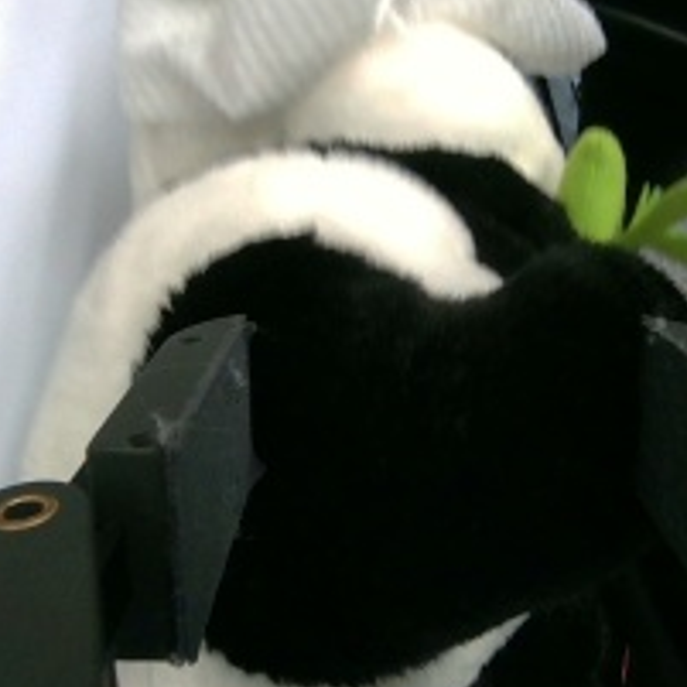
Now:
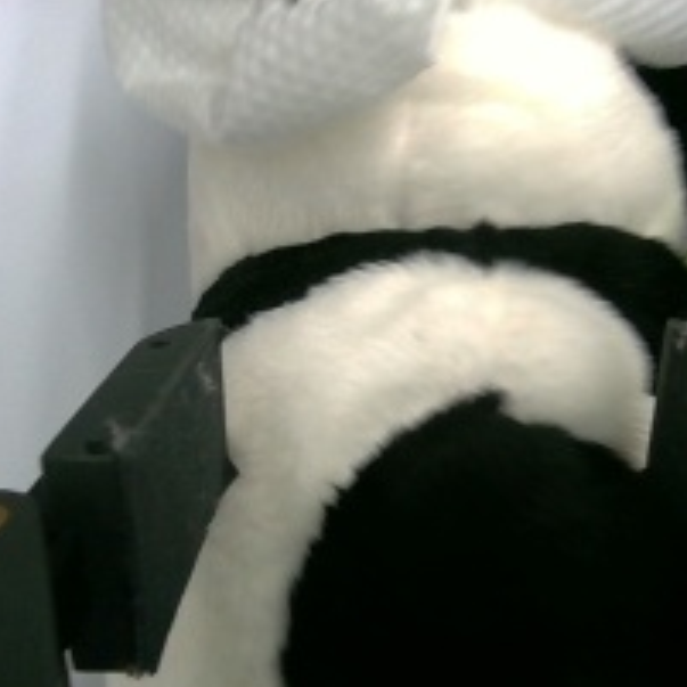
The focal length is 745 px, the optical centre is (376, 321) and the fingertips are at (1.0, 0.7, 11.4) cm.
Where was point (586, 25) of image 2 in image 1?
[502, 46]
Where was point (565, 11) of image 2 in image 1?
[489, 35]
